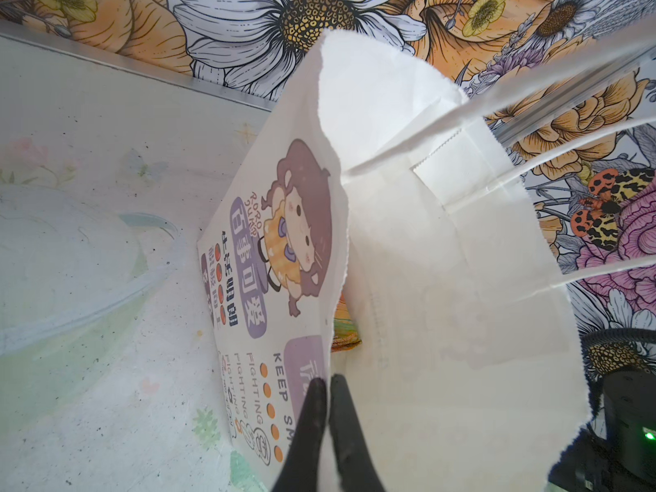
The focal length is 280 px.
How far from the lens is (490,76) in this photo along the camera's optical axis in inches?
20.54

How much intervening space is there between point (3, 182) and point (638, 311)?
3.111 ft

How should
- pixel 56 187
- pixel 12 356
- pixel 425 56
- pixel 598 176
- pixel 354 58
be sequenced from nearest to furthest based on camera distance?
pixel 354 58, pixel 12 356, pixel 56 187, pixel 425 56, pixel 598 176

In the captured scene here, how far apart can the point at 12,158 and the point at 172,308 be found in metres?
0.196

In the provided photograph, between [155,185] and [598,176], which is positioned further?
[598,176]

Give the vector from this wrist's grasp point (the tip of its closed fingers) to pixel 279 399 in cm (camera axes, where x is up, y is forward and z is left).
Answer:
(-3.3, 6.2, 2.7)

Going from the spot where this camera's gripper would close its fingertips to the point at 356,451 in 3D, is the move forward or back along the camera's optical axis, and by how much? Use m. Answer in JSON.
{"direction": "back", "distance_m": 0.030}

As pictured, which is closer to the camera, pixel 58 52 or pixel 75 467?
pixel 75 467

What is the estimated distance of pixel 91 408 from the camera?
238mm

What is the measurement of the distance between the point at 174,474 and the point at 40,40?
1.509 feet

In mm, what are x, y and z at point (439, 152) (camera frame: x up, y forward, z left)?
(63, 194, -80)

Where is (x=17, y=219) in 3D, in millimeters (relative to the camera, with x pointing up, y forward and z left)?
(22, 248, 279)

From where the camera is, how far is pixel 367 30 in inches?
15.48

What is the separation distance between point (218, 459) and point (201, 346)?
0.101m

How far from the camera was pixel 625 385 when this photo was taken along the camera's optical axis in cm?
24.3

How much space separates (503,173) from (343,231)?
15.6cm

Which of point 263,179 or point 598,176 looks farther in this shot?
point 598,176

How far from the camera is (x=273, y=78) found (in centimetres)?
44.1

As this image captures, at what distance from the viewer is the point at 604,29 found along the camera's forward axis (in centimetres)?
47.5

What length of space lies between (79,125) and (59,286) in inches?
6.57

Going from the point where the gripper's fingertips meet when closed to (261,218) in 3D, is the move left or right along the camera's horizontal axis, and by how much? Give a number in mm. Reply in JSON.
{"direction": "left", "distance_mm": 37}

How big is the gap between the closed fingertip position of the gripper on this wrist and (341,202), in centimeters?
6.2

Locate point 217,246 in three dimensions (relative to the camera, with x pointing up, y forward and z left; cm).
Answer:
(0.0, 24.1, 9.6)

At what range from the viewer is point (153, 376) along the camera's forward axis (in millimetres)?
266

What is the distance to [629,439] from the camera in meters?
0.226

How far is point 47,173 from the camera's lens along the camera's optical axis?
270mm

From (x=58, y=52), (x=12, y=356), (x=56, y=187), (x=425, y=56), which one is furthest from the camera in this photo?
(x=425, y=56)
